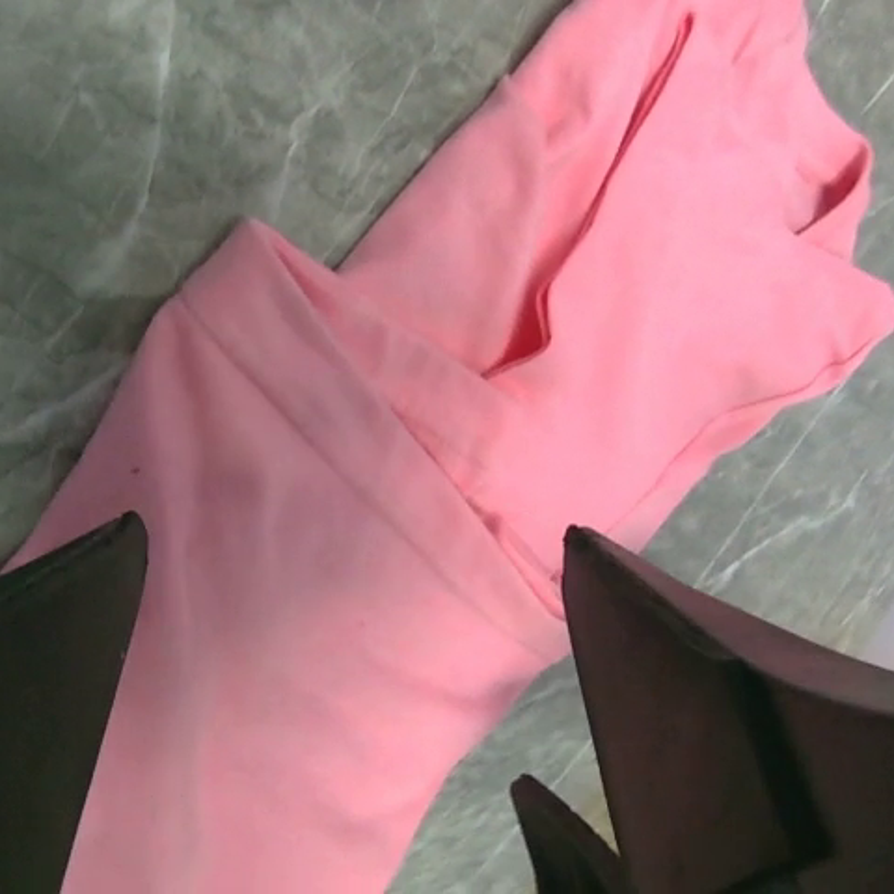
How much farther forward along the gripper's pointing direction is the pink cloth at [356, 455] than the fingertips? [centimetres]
4.9
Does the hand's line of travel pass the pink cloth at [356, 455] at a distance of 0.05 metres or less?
yes
